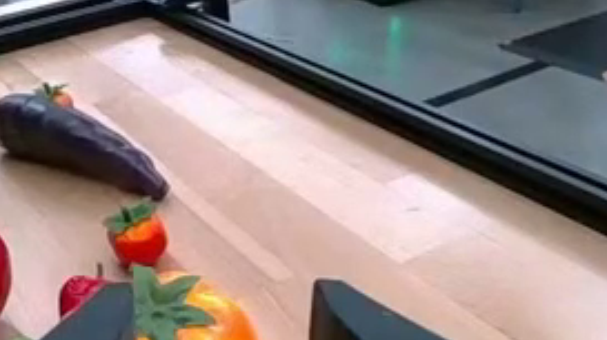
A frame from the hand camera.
How far back from the lens is the point at (365, 274)?
A) 14.9 inches B) 8.4 inches
Answer: A) 14.9 inches
Give the depth of the point at (270, 305) relative to the camera.
A) 5.0 inches B) 23.4 inches C) 14.0 inches D) 8.4 inches
Answer: C) 14.0 inches
Can you see whether the point at (461, 27) or the point at (63, 194) is farther from the camera?
A) the point at (63, 194) B) the point at (461, 27)
Answer: B) the point at (461, 27)
